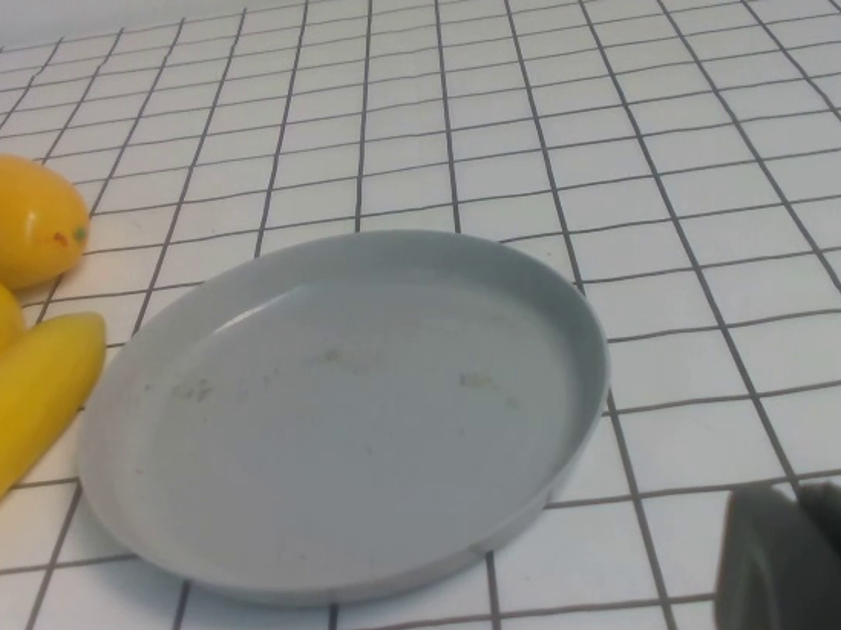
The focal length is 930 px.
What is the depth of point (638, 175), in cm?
46.9
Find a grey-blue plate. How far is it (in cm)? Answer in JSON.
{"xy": [339, 414], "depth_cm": 35.4}
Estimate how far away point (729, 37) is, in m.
0.585
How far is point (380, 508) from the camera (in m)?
0.315
